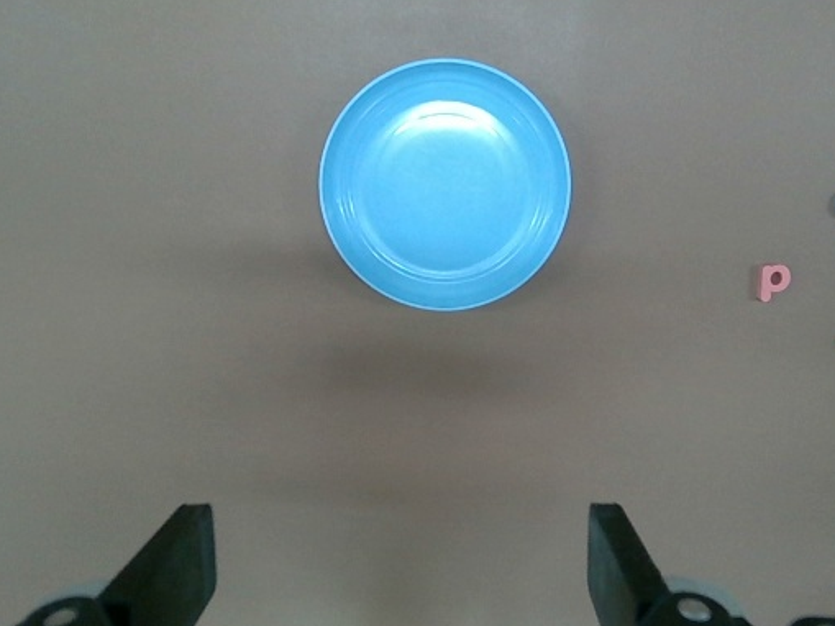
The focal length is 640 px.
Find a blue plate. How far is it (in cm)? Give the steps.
Position in the image: (445, 182)
Edge pixels: (319, 185), (571, 185)
Apparent size = 571 − 319 = 252 px
Physical size ≈ 19.8 cm
Distance = focal length × physical size ÷ apparent size = 640 × 19.8 ÷ 252 = 50.3 cm
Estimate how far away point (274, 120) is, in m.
0.51
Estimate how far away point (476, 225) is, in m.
0.52
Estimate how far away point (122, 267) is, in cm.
53.1
